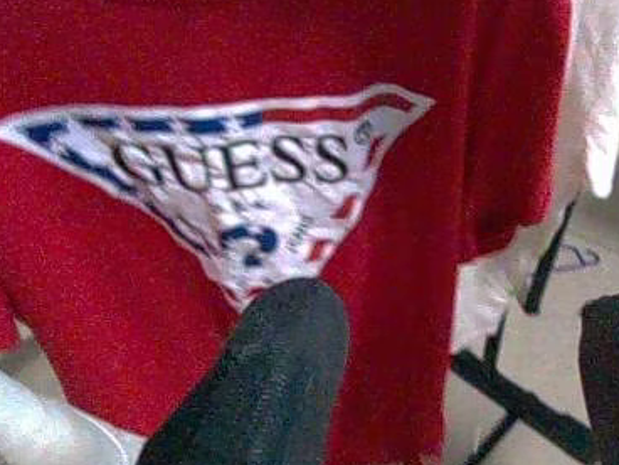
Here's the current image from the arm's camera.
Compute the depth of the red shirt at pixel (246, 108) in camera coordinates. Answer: 37.3 centimetres
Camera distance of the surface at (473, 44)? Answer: 34.5 centimetres
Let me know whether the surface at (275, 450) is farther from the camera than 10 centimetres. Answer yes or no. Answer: no
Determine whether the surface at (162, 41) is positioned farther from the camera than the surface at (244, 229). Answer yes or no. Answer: no
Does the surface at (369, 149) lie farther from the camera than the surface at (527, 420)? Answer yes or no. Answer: no
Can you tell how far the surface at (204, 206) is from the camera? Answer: 42.5 centimetres
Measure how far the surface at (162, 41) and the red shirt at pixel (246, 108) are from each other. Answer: 5.3 centimetres
